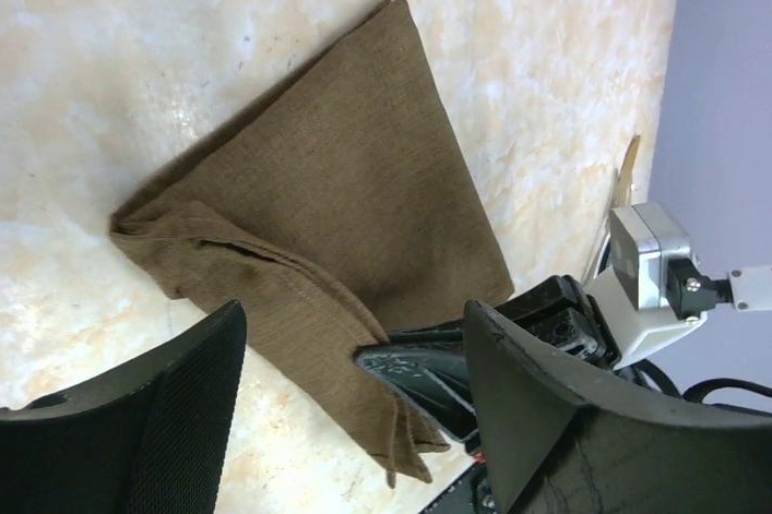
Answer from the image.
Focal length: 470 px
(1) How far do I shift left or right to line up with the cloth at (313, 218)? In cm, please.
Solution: Around 2.3 cm left.
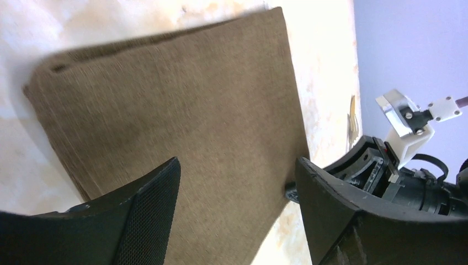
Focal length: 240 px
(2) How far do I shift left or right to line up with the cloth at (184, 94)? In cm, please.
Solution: Around 4.3 cm left.
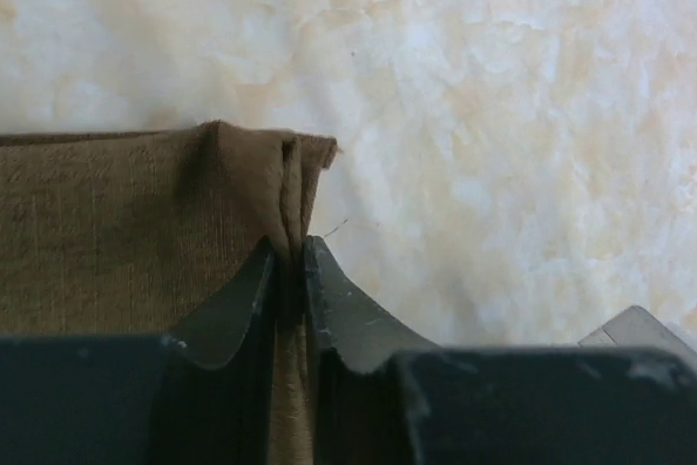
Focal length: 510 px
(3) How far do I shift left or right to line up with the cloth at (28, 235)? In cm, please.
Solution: Around 7.7 cm left.
